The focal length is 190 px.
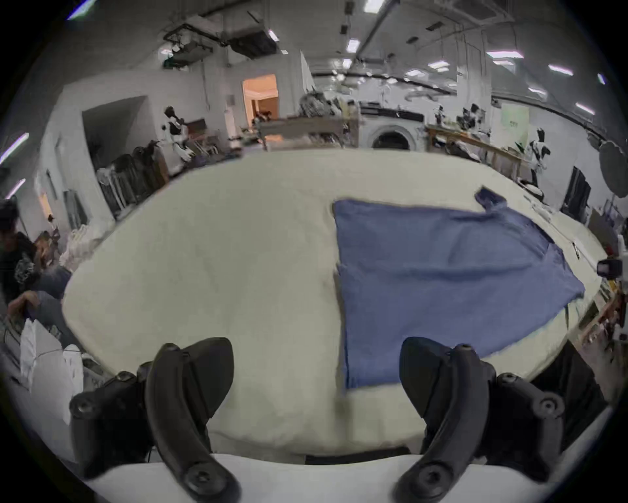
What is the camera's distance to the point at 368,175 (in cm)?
60.8

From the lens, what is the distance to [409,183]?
1.833 ft

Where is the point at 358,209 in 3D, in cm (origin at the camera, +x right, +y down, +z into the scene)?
(10.4, -10.0, 42.5)

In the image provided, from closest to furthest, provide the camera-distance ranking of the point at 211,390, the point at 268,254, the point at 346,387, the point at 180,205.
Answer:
the point at 211,390 → the point at 346,387 → the point at 268,254 → the point at 180,205

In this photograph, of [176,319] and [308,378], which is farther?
[176,319]

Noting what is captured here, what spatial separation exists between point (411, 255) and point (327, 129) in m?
1.47

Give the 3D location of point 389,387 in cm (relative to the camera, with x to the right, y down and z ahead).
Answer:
(8.1, 14.7, 15.6)

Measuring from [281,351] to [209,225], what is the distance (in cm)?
36.3

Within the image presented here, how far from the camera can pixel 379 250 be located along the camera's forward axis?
314 millimetres

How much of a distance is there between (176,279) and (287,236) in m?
0.24

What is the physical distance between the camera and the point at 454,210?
1.321ft

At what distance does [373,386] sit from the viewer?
0.16 meters

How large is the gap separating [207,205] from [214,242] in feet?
0.75

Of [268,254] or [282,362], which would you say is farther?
[268,254]

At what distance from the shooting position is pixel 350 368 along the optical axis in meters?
0.17

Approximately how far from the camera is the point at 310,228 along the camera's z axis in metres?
0.38

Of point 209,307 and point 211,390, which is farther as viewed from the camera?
point 209,307

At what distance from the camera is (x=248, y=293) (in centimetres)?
26.4

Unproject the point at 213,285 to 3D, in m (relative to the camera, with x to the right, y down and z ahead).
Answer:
(-0.167, 0.056, 0.278)

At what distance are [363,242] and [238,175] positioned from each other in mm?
656

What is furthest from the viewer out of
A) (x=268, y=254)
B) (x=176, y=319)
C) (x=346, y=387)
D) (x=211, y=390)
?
(x=268, y=254)

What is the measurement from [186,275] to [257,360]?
223mm

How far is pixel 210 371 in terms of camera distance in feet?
0.24
